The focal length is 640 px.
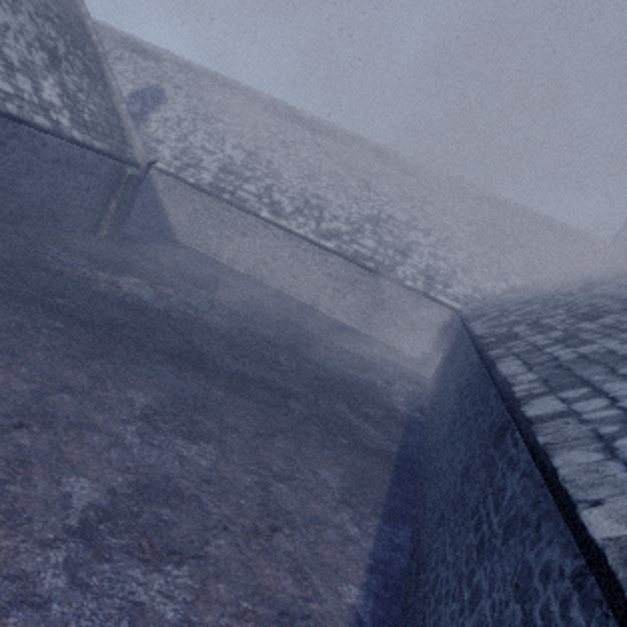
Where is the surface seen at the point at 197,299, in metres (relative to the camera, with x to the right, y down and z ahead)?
(-3.68, -0.38, 19.87)

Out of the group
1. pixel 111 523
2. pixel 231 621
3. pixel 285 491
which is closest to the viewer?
pixel 231 621

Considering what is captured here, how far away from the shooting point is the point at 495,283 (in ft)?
103

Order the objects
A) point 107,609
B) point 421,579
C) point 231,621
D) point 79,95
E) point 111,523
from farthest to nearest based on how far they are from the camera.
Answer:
point 79,95 > point 421,579 > point 111,523 > point 231,621 > point 107,609

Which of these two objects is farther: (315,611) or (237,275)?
(237,275)

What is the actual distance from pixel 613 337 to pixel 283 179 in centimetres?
2680

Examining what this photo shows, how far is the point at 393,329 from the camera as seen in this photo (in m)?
30.7

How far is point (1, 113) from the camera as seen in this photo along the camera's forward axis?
15.9 metres

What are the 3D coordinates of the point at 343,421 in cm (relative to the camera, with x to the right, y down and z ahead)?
(62, 243, 1407)

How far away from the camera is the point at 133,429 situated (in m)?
8.71

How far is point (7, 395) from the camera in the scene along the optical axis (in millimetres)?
7954

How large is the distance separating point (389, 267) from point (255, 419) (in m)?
20.3

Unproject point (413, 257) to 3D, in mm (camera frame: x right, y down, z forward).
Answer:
(4729, -2593, 31573)

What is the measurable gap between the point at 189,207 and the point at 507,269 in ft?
52.7

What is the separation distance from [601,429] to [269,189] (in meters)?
29.5

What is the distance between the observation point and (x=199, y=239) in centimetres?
3235

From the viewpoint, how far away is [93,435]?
315 inches

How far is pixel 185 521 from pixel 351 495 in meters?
3.73

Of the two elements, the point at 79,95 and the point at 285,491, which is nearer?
the point at 285,491

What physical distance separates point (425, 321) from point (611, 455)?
87.6 ft

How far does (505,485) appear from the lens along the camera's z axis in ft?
18.9

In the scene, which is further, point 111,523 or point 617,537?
point 111,523

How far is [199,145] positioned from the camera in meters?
34.0
